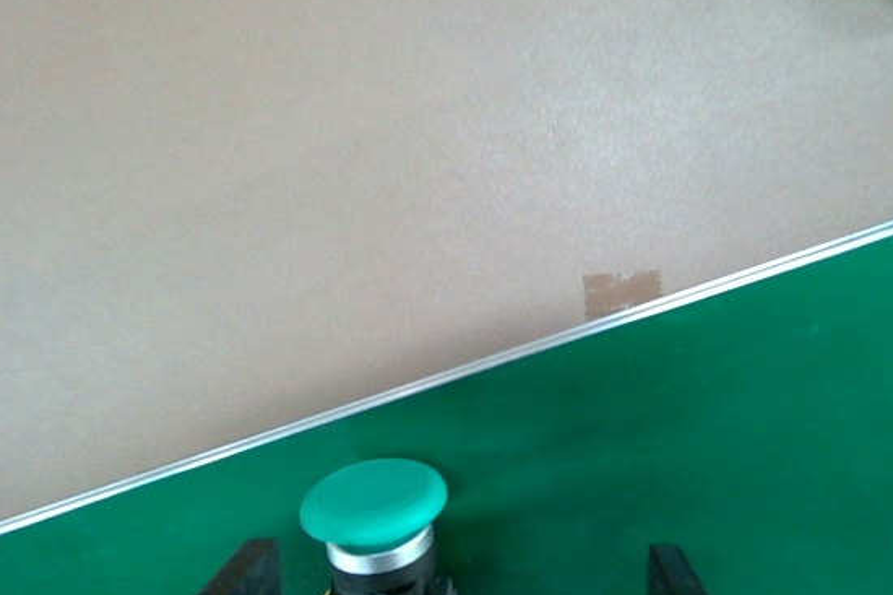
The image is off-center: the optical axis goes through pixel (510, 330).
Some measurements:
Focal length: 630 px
[request] What is the position of the green-capped button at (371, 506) in cm, measured from the camera along the axes x right, y down, z forward?
[reply] (-3.7, 4.6, 16.5)
